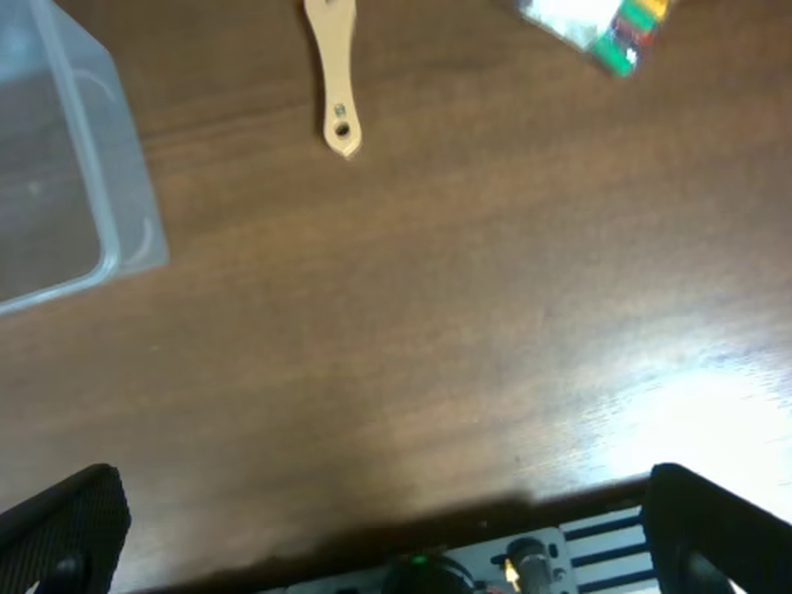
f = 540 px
is the container at <5, 207> right of the gripper? (Y/N)

N.

To place the wooden tool handle at <335, 32> at the container at <5, 207>, which direction across the image would it travel, left or right?

Left.

Taking the wooden tool handle at <335, 32> as the starting point, is the container at <5, 207> up or down in the frame?

Down.

Would the fingertips end up beyond the wooden tool handle at <335, 32> if the gripper moved forward exactly 0.46 m? (Y/N)

Y.

